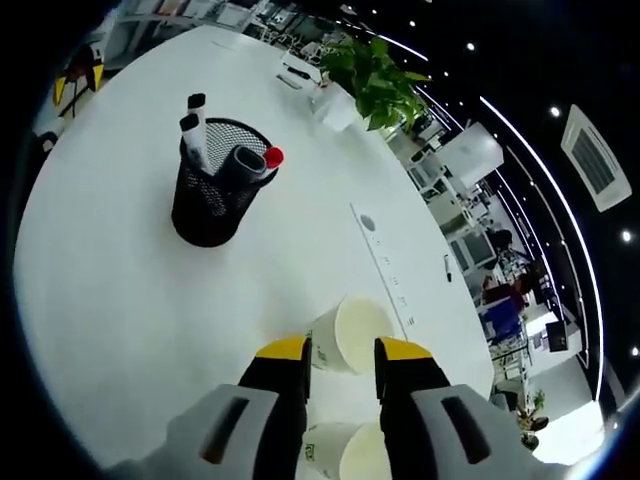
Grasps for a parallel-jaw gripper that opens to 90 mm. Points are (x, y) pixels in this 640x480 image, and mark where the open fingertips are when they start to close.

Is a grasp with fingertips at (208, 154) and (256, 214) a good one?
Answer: Yes

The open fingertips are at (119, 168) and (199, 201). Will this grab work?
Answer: No

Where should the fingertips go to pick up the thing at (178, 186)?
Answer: [[168, 148], [216, 138]]

